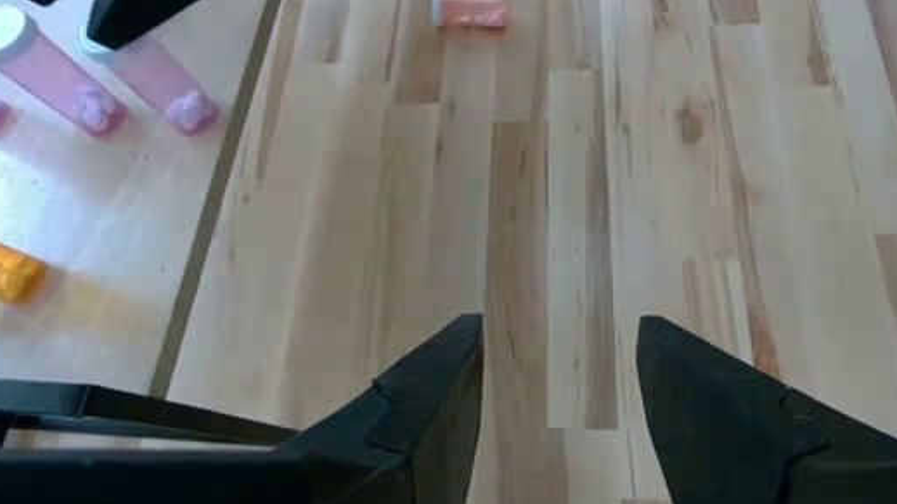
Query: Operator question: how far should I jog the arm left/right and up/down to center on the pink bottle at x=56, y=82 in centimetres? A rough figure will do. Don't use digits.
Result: left: twenty-three centimetres, up: four centimetres
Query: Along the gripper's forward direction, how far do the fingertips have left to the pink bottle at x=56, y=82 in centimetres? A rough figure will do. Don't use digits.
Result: eighteen centimetres
